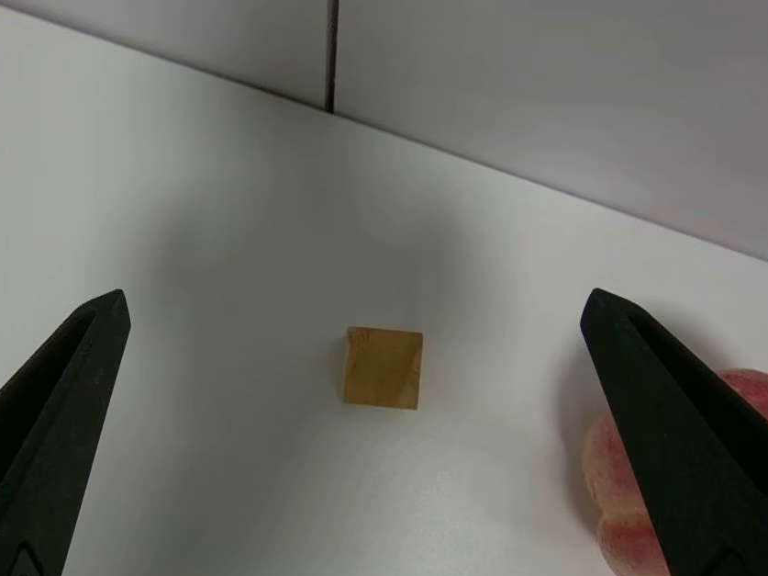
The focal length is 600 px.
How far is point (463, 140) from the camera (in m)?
0.224
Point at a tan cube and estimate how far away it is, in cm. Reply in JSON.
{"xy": [383, 367], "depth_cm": 19.9}
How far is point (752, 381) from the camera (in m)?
0.162
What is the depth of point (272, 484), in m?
0.221
